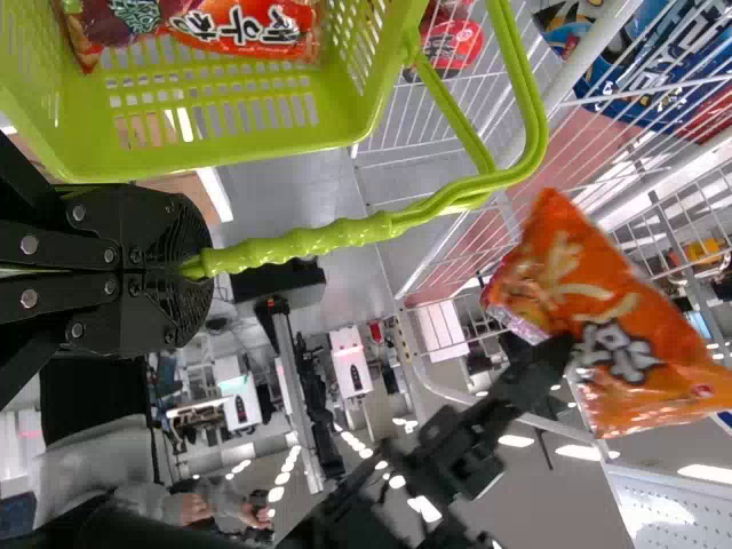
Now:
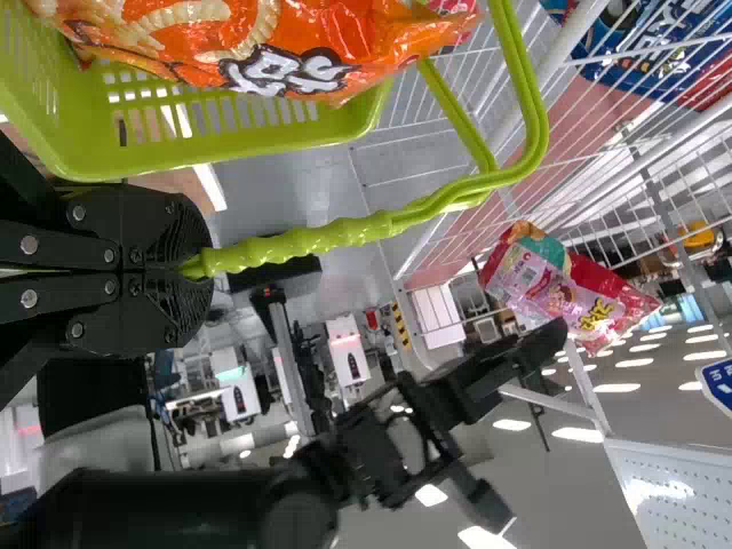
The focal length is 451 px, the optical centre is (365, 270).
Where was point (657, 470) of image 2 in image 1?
[656, 499]
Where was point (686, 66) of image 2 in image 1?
[686, 102]
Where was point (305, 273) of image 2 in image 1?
[309, 285]
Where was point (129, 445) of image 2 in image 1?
[129, 454]
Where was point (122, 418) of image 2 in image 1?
[123, 427]
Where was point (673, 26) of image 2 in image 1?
[672, 65]
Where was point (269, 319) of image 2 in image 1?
[272, 329]
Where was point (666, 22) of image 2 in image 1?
[664, 59]
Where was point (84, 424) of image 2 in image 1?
[85, 433]
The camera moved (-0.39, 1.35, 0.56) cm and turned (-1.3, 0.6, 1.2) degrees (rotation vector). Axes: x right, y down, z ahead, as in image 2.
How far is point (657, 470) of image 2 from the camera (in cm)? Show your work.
Same point in image 1: (656, 499)
Lens distortion: small
Corrected for the turn = (656, 499) rotated by (1.3, -0.6, -1.2) degrees = (651, 479)
Shift in y = 479 - 470 = 9 px, too small to triangulate
Depth by eye: about 59.7 cm
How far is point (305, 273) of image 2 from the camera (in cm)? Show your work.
Same point in image 1: (309, 285)
Lens distortion: small
Corrected for the turn = (309, 285) rotated by (1.3, -0.6, -1.2) degrees = (304, 276)
Shift in y = 276 - 273 = 3 px, too small to triangulate
Depth by eye: about 284.6 cm
